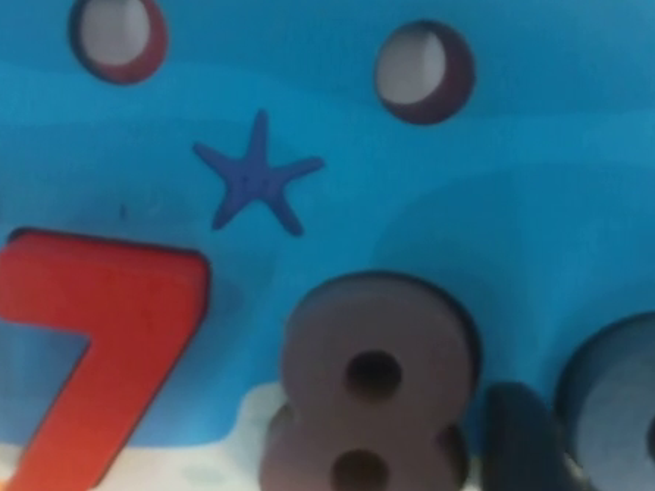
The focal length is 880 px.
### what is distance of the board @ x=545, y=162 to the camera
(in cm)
11.2

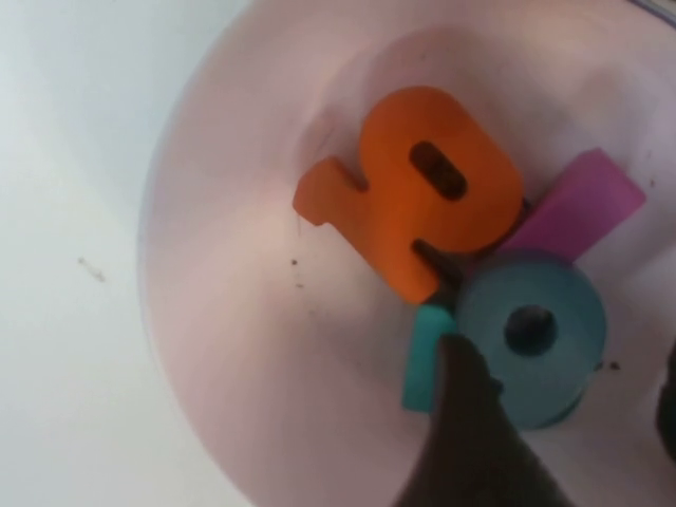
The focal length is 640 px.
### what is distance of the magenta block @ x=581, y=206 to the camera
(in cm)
12.5

